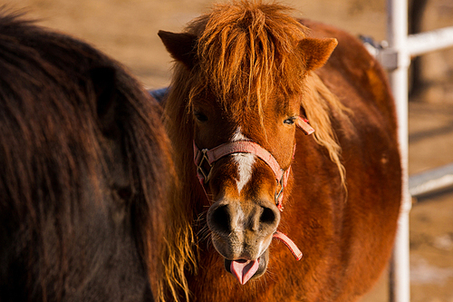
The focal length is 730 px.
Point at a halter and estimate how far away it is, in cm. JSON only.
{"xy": [260, 152], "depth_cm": 124.3}
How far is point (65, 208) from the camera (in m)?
0.843
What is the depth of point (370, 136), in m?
1.743
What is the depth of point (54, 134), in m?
0.842
